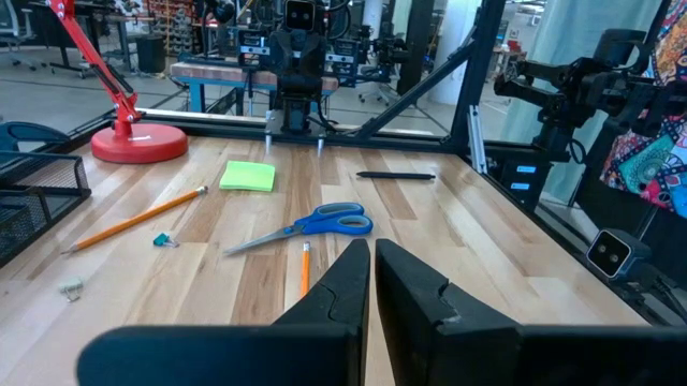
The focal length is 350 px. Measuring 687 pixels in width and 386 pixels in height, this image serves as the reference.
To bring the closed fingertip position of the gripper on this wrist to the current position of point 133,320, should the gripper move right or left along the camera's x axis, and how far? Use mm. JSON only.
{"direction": "left", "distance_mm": 183}

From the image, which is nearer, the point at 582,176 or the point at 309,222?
the point at 309,222

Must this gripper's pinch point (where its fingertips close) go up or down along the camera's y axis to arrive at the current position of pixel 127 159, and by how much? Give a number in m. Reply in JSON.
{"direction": "up", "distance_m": 0.077}

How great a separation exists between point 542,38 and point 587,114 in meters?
2.11

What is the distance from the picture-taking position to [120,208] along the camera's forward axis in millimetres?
431

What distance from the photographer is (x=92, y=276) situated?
1.050 ft

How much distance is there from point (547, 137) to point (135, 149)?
33.33 inches

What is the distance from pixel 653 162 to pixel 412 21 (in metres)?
3.72

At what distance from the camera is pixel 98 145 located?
1.784 feet

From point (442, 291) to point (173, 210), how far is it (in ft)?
1.44

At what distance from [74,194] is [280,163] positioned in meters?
0.30

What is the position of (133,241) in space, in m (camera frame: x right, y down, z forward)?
(-0.230, 0.049, 0.373)

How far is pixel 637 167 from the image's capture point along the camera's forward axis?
193.5 centimetres

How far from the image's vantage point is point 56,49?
16.767 ft

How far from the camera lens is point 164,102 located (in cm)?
384.3

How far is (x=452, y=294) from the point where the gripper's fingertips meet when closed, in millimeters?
41

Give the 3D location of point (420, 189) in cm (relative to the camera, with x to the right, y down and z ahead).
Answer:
(12.5, -1.2, 58.6)

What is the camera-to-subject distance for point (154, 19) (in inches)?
197.70

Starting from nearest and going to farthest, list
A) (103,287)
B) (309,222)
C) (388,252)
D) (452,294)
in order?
(452,294), (388,252), (103,287), (309,222)

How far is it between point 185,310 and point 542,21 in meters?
2.91

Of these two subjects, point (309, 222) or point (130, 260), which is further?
point (309, 222)

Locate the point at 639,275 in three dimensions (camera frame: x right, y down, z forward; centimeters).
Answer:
(31.5, 8.5, 36.9)

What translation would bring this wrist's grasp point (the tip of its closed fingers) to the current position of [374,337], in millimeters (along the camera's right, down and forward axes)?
(14, 102, 188)

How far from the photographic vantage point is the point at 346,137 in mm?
751

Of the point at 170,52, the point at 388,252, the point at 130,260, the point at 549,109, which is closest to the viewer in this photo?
the point at 388,252

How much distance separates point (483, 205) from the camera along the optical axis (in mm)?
554

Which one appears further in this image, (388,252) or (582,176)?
(582,176)
